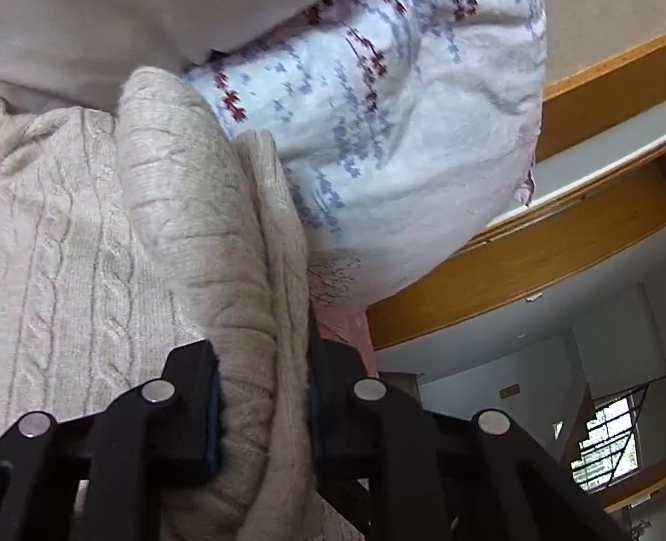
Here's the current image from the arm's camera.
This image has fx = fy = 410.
### Tell me the distance from the viewpoint to the surface at (139,314). In centimeters, please. A rough figure will do.
approximately 11 cm

### Give the depth of the surface at (405,439) relative to the camera. In centimeters, please. A rough figure will do.
approximately 7 cm

### which is nearer, the surface at (117,5) or the surface at (173,432)
the surface at (173,432)

### Where along the depth axis is the surface at (488,45), counting from the camera in centimeters? A rough figure will do.
approximately 27 cm

### Find the depth of the surface at (183,484). In centimeters, please. A rough figure will do.
approximately 7 cm

